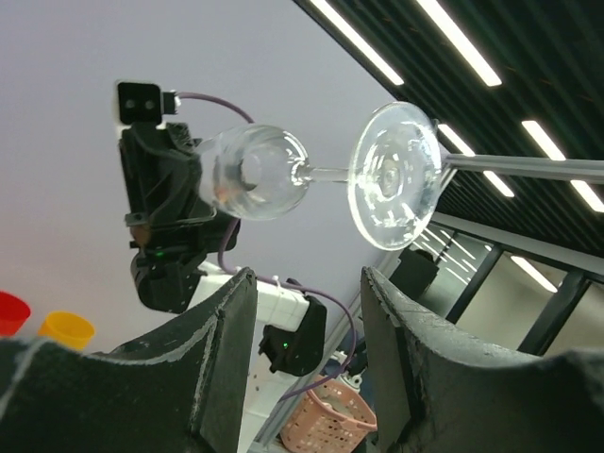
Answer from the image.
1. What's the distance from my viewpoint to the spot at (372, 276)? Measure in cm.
Around 12.8 centimeters.
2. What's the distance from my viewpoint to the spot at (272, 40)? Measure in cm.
Around 77.4 centimeters.
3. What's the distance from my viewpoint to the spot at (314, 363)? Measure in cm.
Around 56.9 centimeters.
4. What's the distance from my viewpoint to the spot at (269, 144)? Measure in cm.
Around 24.4 centimeters.
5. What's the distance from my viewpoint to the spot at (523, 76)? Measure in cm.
Around 222.2 centimeters.
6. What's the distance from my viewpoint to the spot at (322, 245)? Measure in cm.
Around 91.4 centimeters.
